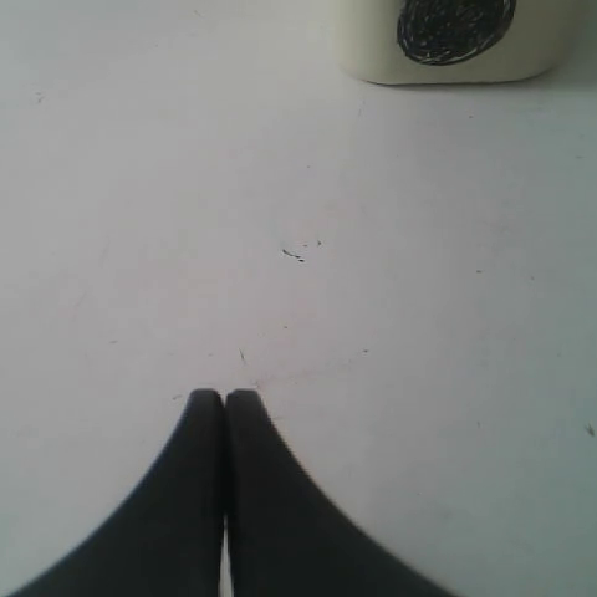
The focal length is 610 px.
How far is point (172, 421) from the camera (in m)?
0.260
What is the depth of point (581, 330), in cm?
27.4
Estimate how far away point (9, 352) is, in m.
0.294
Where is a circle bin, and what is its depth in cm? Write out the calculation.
Location: (453, 39)
Endpoints: (336, 42), (569, 42)
Size in the image = 569 - 336 = 233 px
True size ≈ 14.8 cm
Depth = focal length × true size / size in the image = 610 × 14.8 / 233 = 38.7 cm
